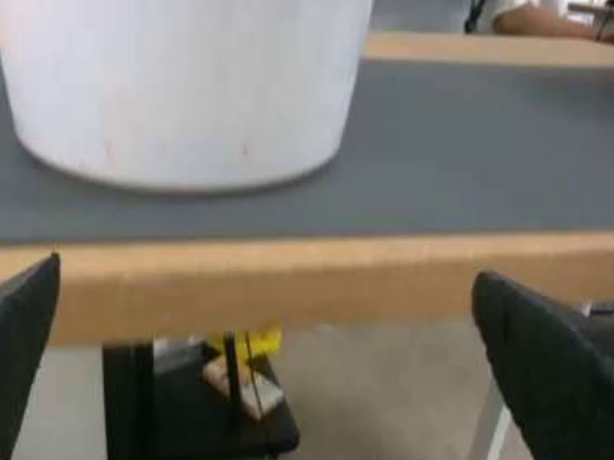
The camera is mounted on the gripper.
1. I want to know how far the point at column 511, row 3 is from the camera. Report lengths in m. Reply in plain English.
The distance from the camera to the point at column 511, row 3 is 2.18 meters.
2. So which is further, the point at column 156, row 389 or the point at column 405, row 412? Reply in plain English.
Between the point at column 156, row 389 and the point at column 405, row 412, the object deeper in the scene is the point at column 405, row 412.
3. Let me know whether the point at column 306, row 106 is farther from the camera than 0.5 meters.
no
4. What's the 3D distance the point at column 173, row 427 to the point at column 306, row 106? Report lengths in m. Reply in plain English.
The direct distance between the point at column 173, row 427 and the point at column 306, row 106 works out to 1.05 meters.
